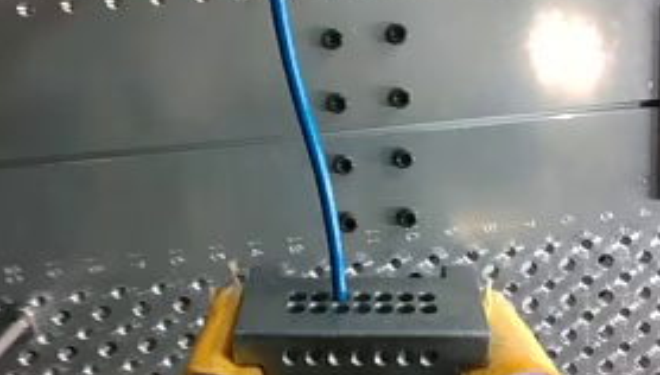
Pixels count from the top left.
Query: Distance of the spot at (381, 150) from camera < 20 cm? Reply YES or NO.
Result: NO
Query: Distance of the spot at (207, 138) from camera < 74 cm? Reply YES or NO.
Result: YES
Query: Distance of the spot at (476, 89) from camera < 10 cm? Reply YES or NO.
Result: NO
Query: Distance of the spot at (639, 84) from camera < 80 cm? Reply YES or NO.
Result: YES
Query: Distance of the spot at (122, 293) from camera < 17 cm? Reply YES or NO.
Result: NO
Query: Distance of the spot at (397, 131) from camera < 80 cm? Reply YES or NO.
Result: YES
